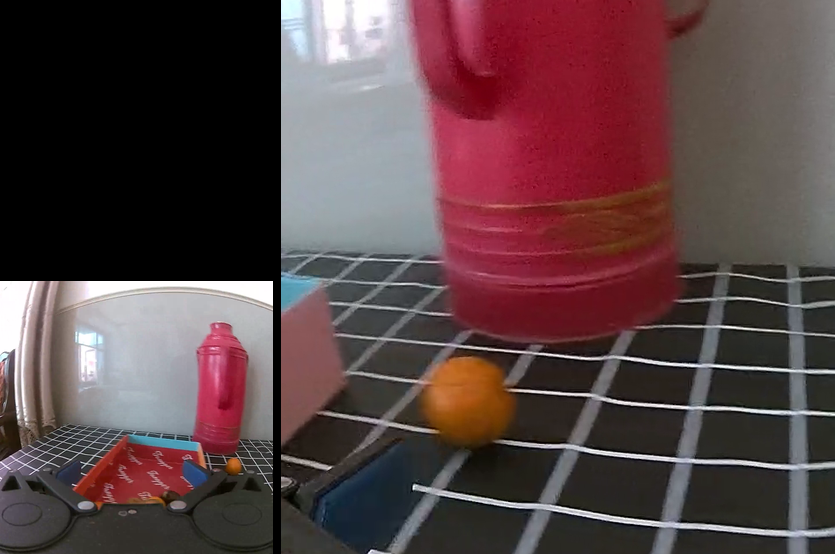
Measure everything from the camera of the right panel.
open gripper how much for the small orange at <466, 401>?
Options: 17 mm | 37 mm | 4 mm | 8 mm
37 mm
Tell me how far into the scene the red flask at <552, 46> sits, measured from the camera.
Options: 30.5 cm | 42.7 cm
30.5 cm
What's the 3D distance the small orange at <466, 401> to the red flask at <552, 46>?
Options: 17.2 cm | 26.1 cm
17.2 cm
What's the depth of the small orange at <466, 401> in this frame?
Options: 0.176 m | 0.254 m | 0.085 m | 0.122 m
0.254 m
